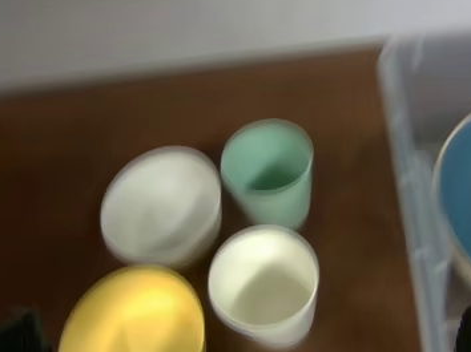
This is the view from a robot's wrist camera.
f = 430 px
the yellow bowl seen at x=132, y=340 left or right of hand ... Left.
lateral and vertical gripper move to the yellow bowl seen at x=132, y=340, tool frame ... Left 4 in, down 9 in.
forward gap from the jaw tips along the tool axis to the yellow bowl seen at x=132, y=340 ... 8 in.
